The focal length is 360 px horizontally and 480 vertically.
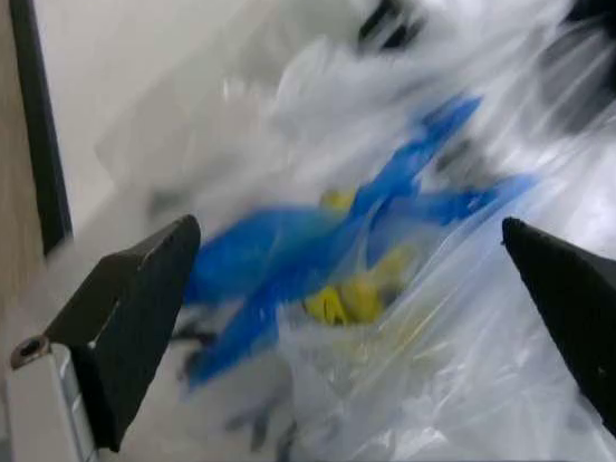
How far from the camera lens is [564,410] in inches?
7.00

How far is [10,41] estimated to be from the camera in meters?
0.58

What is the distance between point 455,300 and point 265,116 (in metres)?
0.17

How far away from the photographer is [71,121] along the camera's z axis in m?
0.51

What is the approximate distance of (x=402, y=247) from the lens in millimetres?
247

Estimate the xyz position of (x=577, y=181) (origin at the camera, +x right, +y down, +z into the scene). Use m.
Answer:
(0.163, -0.022, 0.214)

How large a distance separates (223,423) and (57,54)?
1.717 feet

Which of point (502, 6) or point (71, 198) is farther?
point (71, 198)

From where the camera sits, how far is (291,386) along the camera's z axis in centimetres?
26.4

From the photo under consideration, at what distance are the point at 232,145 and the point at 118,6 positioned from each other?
338mm

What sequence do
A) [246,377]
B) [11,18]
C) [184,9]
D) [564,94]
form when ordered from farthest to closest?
[11,18] > [184,9] > [246,377] > [564,94]

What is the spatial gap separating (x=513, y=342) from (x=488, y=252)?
1.68 inches

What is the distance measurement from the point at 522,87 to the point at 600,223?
7.9cm

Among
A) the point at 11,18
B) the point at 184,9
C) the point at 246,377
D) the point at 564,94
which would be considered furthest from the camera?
the point at 11,18

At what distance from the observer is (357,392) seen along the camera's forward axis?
0.815ft

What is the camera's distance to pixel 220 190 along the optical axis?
0.29 meters

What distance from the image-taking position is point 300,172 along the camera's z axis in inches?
10.74

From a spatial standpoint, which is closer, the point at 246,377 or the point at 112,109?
the point at 246,377

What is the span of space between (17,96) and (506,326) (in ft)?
2.24

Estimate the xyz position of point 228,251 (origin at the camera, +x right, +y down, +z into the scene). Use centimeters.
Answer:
(-6.2, 1.2, 28.3)

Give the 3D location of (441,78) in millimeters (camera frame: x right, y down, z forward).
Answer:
(92, -79, 247)

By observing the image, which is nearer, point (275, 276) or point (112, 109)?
point (275, 276)

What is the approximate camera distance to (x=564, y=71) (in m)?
0.22
